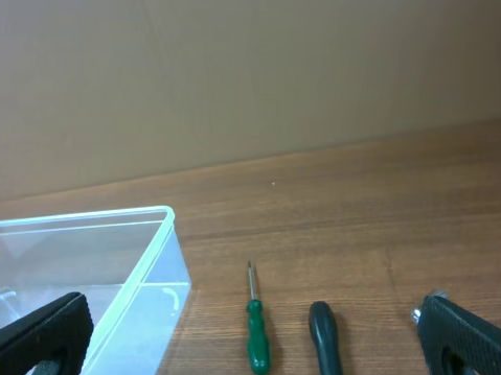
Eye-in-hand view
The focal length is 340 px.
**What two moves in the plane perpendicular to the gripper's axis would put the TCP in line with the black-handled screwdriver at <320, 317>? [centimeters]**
The in-plane displacement from the gripper axis to the black-handled screwdriver at <320, 317> amounts to 5.4 cm right and 14.9 cm down.

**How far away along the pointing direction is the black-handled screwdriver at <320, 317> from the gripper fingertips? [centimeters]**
Around 14.4 cm to go.

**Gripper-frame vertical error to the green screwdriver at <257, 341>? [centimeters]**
The gripper's vertical error to the green screwdriver at <257, 341>, expressed in its own frame, is 16.3 cm down.

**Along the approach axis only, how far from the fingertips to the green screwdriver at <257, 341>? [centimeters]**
About 13.1 cm along the axis.

